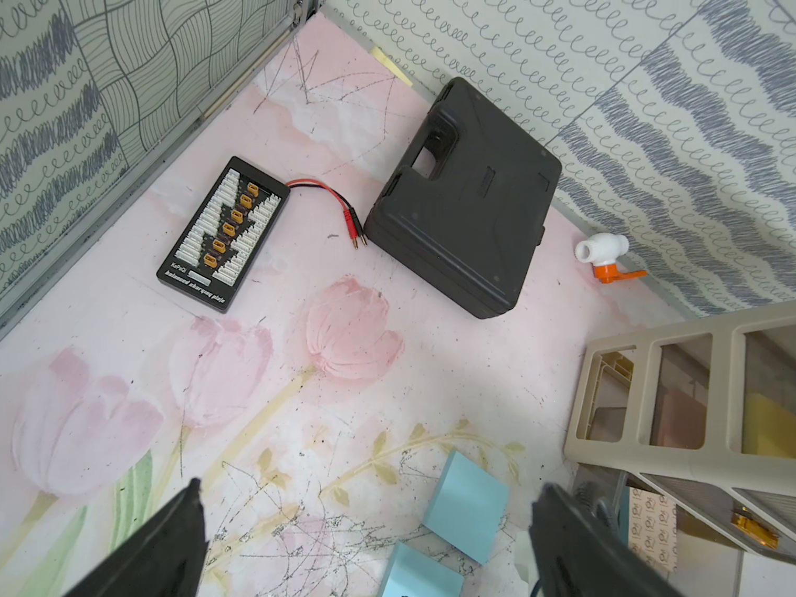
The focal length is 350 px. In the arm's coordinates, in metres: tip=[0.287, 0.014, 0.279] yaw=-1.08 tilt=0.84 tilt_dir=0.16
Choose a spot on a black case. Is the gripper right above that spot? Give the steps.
Black case: at (459, 226)
Spot straight below the gripper: (274, 451)
Error right in the picture ~ 0.172 m
Error up in the picture ~ 0.215 m
Picture right, in the arm's axes = (cos(yaw), sin(yaw)) = (cos(-1.08), sin(-1.08)) = (0.471, -0.882)
Picture up, in the arm's axes = (-sin(yaw), cos(yaw)) = (0.882, 0.471)
Move = error right * picture right + error up * picture up = 0.172 * (0.471, -0.882) + 0.215 * (0.882, 0.471) = (0.271, -0.050) m
New position = tip + move = (0.287, 0.014) + (0.271, -0.050) = (0.558, -0.036) m
Distance to move = sqrt(0.271**2 + (-0.050)**2) = 0.276 m
Lined up (within 0.02 m)? 0.276 >= 0.02, so no
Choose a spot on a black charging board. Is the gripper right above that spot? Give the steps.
Black charging board: at (207, 263)
Spot straight below the gripper: (274, 451)
Error right in the picture ~ -0.076 m
Error up in the picture ~ 0.160 m
Picture right, in the arm's axes = (cos(yaw), sin(yaw)) = (cos(-1.08), sin(-1.08)) = (0.471, -0.882)
Picture up, in the arm's axes = (-sin(yaw), cos(yaw)) = (0.882, 0.471)
Move = error right * picture right + error up * picture up = -0.076 * (0.471, -0.882) + 0.160 * (0.882, 0.471) = (0.105, 0.142) m
New position = tip + move = (0.287, 0.014) + (0.105, 0.142) = (0.392, 0.156) m
Distance to move = sqrt(0.105**2 + 0.142**2) = 0.177 m
Lined up (within 0.02 m)? 0.177 >= 0.02, so no
